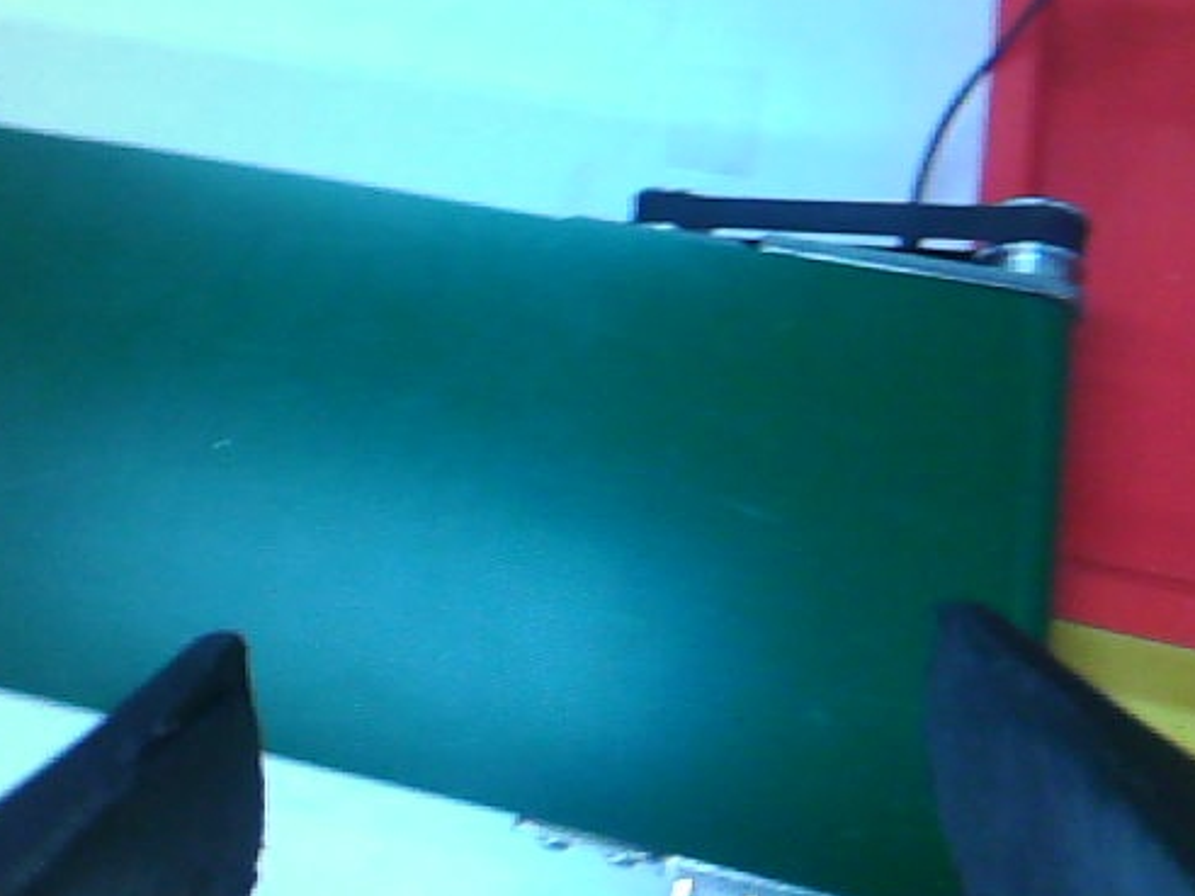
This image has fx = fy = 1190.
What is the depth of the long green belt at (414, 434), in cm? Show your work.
Actual size ~ 14.2 cm
Opposite edges: (356, 771), (454, 204)
Apparent size = sqrt((454 - 356)**2 + (771 - 204)**2) = 575 px
Distance = focal length * actual size / apparent size = 1190 * 14.2 / 575 = 29.4 cm
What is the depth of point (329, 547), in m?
0.288
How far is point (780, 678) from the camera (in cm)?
27.1
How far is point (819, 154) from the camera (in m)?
0.387
